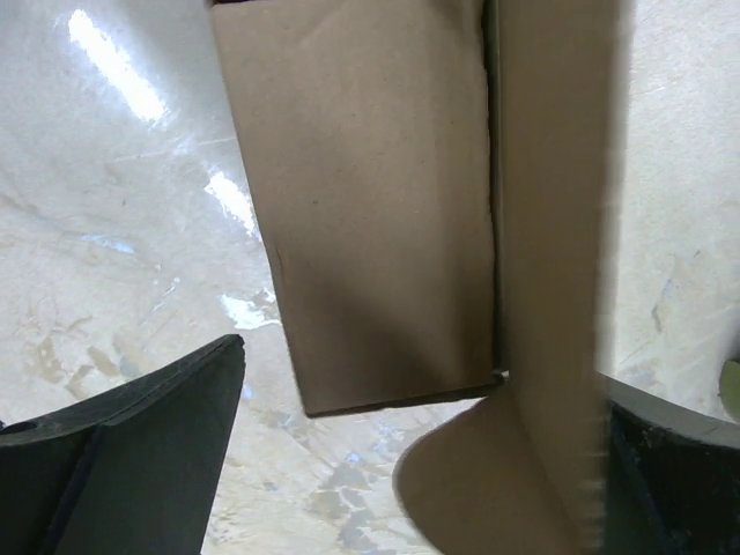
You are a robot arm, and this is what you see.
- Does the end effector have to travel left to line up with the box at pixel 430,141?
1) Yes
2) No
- 2
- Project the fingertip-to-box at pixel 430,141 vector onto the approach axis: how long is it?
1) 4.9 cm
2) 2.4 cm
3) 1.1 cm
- 3
